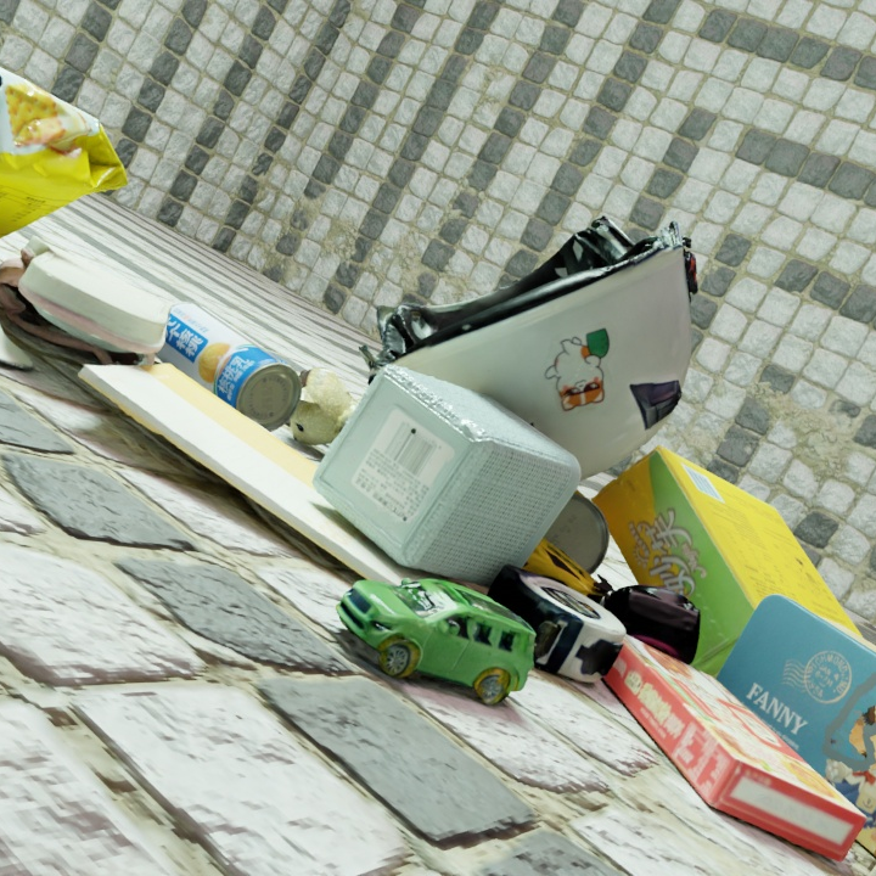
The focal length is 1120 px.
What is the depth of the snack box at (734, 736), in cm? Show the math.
Endpoints: (618, 653), (842, 861)
Physical size ≈ 15.2 cm
Size in pixels = √((842 − 618)² + (861 − 653)²) = 306 px
Depth = focal length × physical size ÷ size in pixels = 1120 × 15.2 ÷ 306 = 55.6 cm
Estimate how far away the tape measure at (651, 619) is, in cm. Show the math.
Endpoints: (605, 596), (698, 643)
Physical size ≈ 6.1 cm
Size in pixels = √((698 − 605)² + (643 − 596)²) = 104 px
Depth = focal length × physical size ÷ size in pixels = 1120 × 6.1 ÷ 104 = 65.7 cm
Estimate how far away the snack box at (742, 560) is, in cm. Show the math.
Endpoints: (593, 499), (857, 635)
Physical size ≈ 22.3 cm
Size in pixels = √((857 − 593)² + (635 − 499)²) = 297 px
Depth = focal length × physical size ÷ size in pixels = 1120 × 22.3 ÷ 297 = 84.1 cm
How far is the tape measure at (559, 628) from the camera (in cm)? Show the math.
Endpoints: (488, 592), (616, 657)
Physical size ≈ 7.6 cm
Size in pixels = √((616 − 488)² + (657 − 592)²) = 144 px
Depth = focal length × physical size ÷ size in pixels = 1120 × 7.6 ÷ 144 = 59.1 cm
